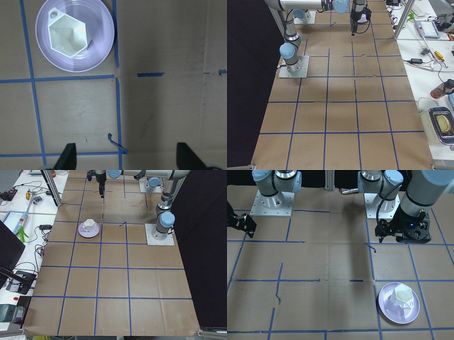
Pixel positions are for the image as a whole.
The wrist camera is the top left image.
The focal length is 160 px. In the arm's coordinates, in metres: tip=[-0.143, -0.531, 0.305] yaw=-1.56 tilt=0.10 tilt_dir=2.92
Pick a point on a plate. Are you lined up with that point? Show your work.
Plate: pixel (101, 53)
Going straight down, the gripper lands at: (121, 83)
Error right in the image ≈ -0.053 m
Error up in the image ≈ 0.087 m
Image right, in the arm's axes = (cos(yaw), sin(yaw)) = (cos(-1.56), sin(-1.56)) = (0.011, -1.000)
Image up, in the arm's axes = (-sin(yaw), cos(yaw)) = (1.000, 0.011)
Move = error right × image right + error up × image up = -0.053 × (0.011, -1.000) + 0.087 × (1.000, 0.011) = (0.086, 0.054) m
Goal = tip + move = (-0.143, -0.531) + (0.086, 0.054) = (-0.057, -0.477) m
Distance to move = √(0.086² + 0.054²) = 0.102 m
Lined up (within 0.02 m)? 0.102 ≥ 0.02, so no
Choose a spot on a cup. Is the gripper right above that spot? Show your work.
Cup: pixel (67, 35)
Going straight down, the gripper lands at: (121, 83)
Error right in the image ≈ -0.143 m
Error up in the image ≈ 0.134 m
Image right, in the arm's axes = (cos(yaw), sin(yaw)) = (cos(-1.56), sin(-1.56)) = (0.011, -1.000)
Image up, in the arm's axes = (-sin(yaw), cos(yaw)) = (1.000, 0.011)
Move = error right × image right + error up × image up = -0.143 × (0.011, -1.000) + 0.134 × (1.000, 0.011) = (0.132, 0.144) m
Goal = tip + move = (-0.143, -0.531) + (0.132, 0.144) = (-0.011, -0.387) m
Distance to move = √(0.132² + 0.144²) = 0.195 m
Lined up (within 0.02 m)? 0.195 ≥ 0.02, so no
